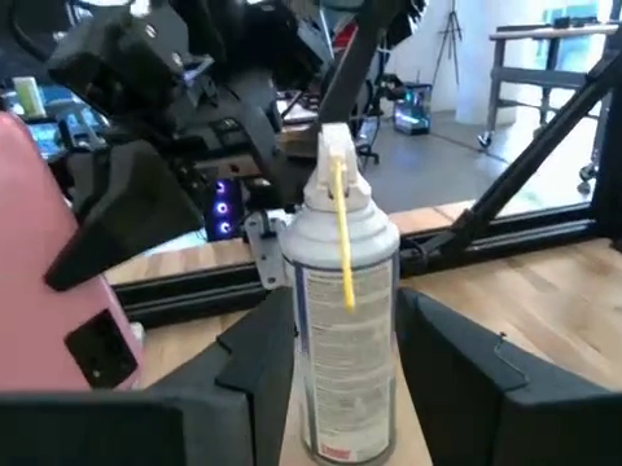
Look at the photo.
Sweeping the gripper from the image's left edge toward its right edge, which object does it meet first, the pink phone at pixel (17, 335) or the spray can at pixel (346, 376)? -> the pink phone
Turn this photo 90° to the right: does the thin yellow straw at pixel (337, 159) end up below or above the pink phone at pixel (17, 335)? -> below
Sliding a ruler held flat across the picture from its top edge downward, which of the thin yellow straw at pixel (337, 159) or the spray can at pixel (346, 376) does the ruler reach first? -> the thin yellow straw
